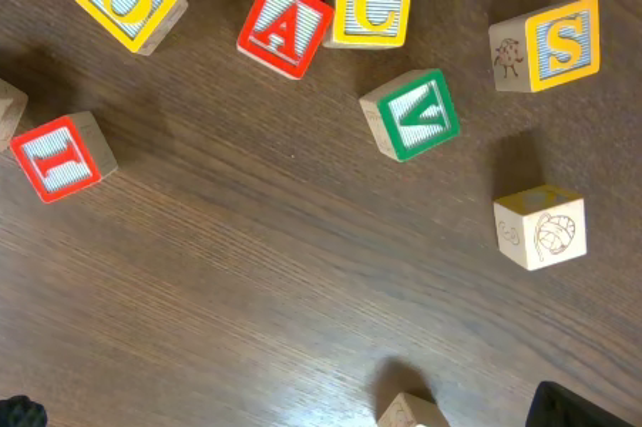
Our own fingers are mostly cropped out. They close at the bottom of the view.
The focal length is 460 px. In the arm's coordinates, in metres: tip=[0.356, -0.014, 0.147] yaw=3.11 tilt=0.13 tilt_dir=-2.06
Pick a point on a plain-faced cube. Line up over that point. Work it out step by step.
Plain-faced cube: at (540, 228)
Spot straight below the gripper: (254, 220)
Offset right in the image ≈ 0.137 m
Offset up in the image ≈ 0.004 m
Image right, in the arm's axes = (cos(yaw), sin(yaw)) = (cos(3.11), sin(3.11)) = (-1.000, 0.032)
Image up, in the arm's axes = (-sin(yaw), cos(yaw)) = (-0.032, -1.000)
Move = offset right × image right + offset up × image up = 0.137 × (-1.000, 0.032) + 0.004 × (-0.032, -1.000) = (-0.137, 0.000) m
Goal = tip + move = (0.356, -0.014) + (-0.137, 0.000) = (0.219, -0.014) m
Distance to move = √((-0.137)² + 0.000²) = 0.137 m
Lined up before moving (within 0.02 m)? 0.137 ≥ 0.02, so no
